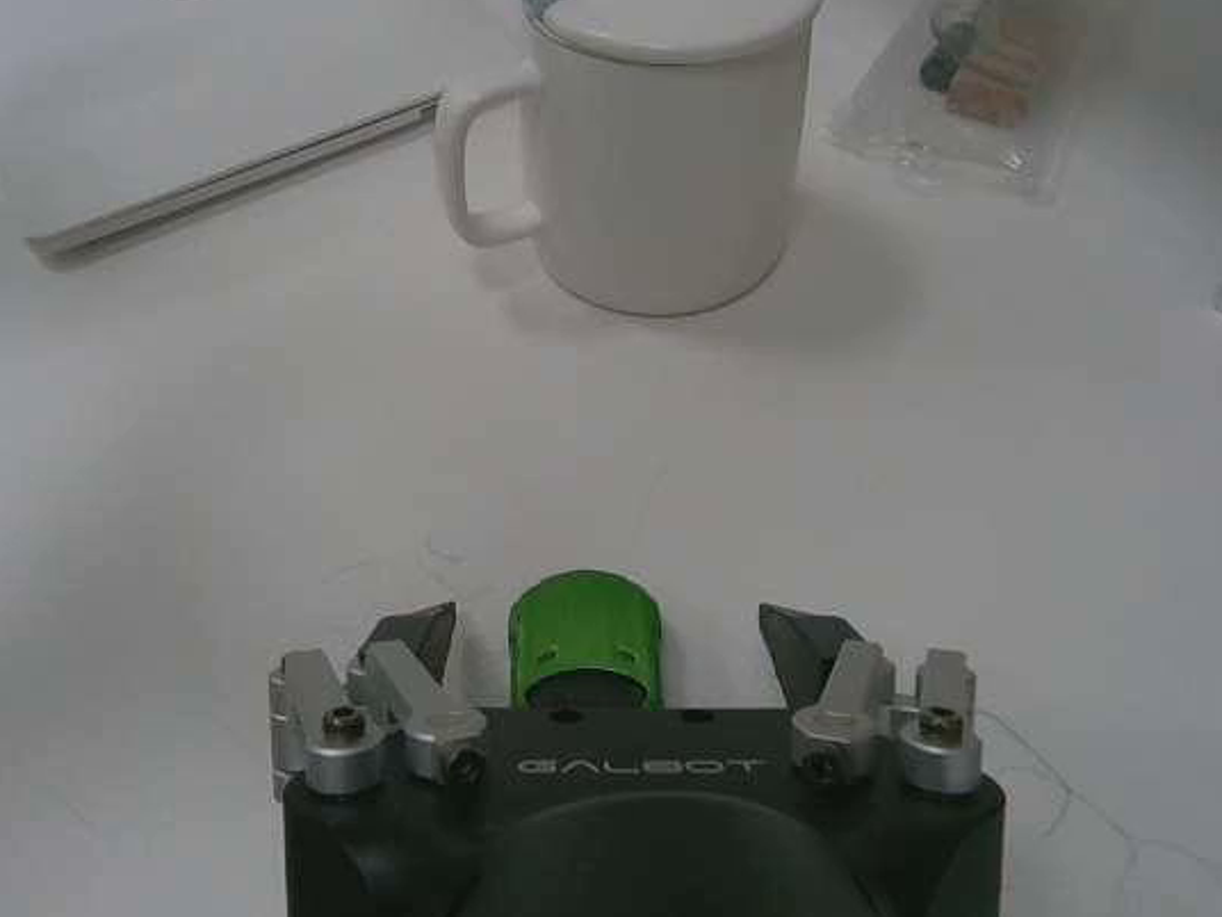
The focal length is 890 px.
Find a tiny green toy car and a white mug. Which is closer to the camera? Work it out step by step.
Tiny green toy car: at (582, 646), depth ≈ 20.8 cm
White mug: at (669, 101), depth ≈ 23.9 cm
Comparison: 20.8 < 23.9
Closer to the camera: tiny green toy car
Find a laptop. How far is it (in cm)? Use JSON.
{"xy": [192, 58], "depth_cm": 39.1}
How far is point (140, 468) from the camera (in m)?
0.268
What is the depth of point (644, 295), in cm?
29.1
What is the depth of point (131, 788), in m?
0.211
